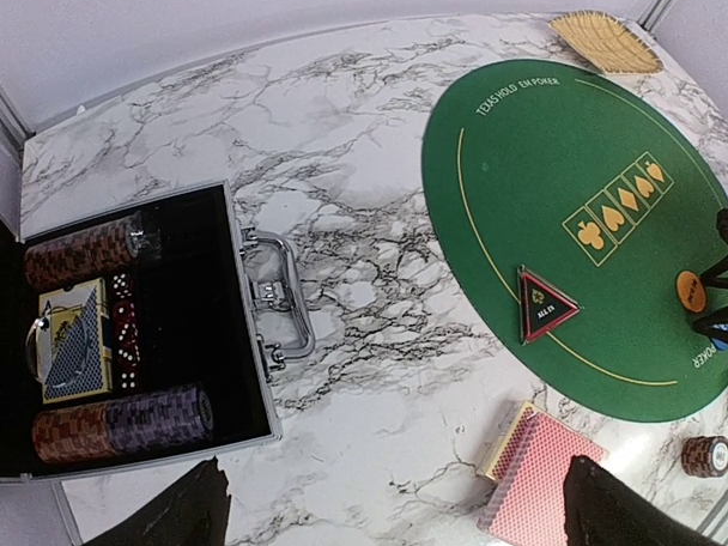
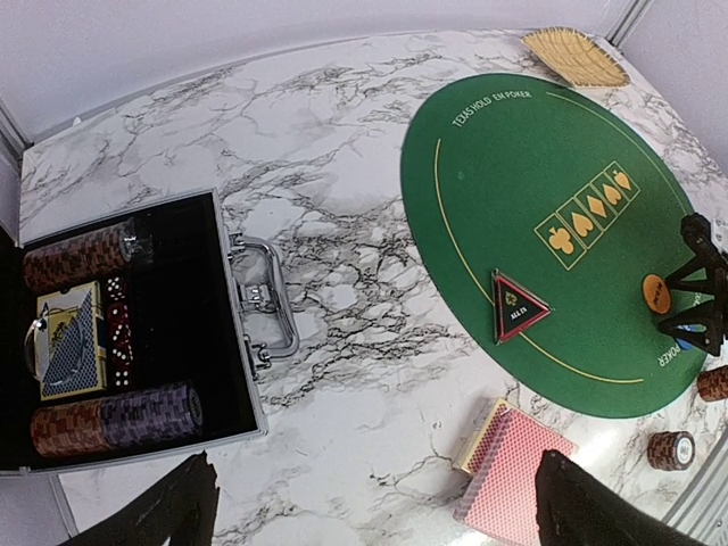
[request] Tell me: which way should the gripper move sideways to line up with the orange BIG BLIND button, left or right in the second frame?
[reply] Right
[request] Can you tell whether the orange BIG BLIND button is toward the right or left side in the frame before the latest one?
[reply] Right
